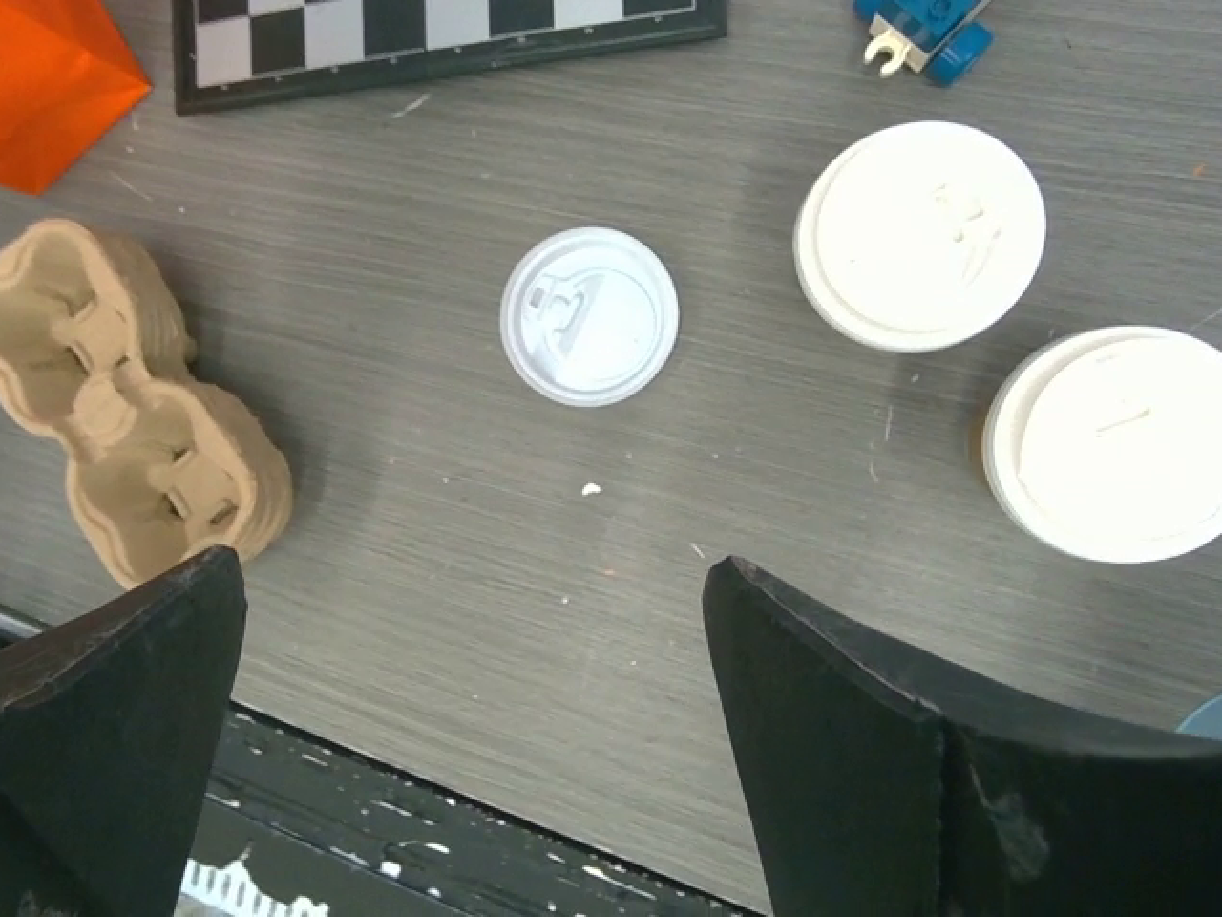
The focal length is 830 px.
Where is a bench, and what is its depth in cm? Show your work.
Position in the image: (453, 575)
Opposite edges: (544, 67), (544, 824)
Span in the image = 824 - 67 = 757 px
True span: about 42.1 cm
Distance from the camera = focal length * true span / span in the image = 830 * 42.1 / 757 = 46.2 cm
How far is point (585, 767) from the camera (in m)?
0.46
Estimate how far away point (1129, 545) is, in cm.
30.2
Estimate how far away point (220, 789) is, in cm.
52.1
